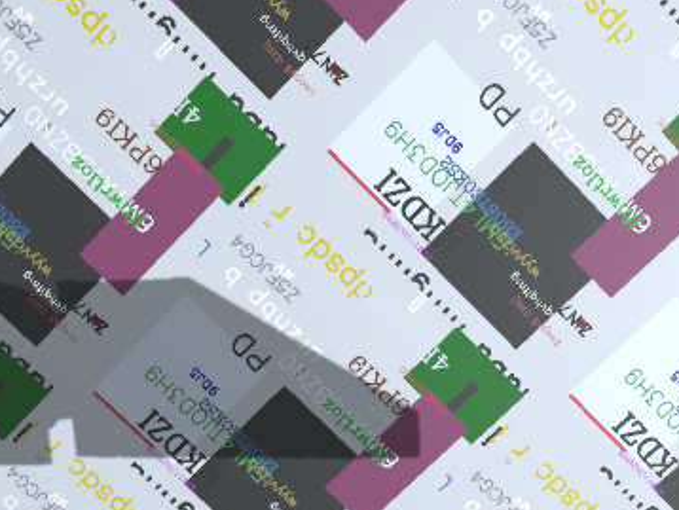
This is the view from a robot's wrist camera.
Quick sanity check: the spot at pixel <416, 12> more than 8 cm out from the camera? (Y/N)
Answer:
Y.
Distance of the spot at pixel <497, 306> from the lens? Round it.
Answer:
About 17 cm.
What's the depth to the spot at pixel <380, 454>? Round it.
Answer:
About 17 cm.
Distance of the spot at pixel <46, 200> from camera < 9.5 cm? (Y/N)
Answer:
N.
